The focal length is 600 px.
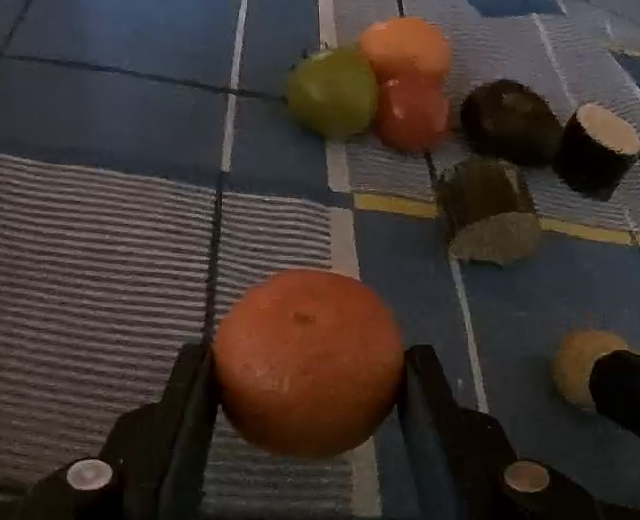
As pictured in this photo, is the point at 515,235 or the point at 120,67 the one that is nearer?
the point at 515,235

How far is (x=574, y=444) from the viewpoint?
165 millimetres

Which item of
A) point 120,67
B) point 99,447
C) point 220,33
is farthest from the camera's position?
point 220,33

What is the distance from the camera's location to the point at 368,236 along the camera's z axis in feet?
0.64

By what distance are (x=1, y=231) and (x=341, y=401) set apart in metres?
0.11

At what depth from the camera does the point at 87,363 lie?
0.471 feet

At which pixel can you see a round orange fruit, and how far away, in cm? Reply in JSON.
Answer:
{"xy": [307, 360], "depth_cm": 10.4}

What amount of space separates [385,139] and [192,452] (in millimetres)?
155

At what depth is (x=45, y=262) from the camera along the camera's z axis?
0.16 m

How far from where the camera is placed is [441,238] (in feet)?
0.66

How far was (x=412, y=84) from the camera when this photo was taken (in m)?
0.22

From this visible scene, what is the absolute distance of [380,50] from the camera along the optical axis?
0.23m

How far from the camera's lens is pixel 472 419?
94 millimetres

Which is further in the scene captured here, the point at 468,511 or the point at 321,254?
the point at 321,254

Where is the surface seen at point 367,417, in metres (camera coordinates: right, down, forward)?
(0.009, 0.029, 0.107)

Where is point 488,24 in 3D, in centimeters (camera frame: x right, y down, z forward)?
(8.8, -12.0, 28.5)

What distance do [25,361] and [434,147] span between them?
6.49 inches

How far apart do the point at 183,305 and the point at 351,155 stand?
0.09 metres
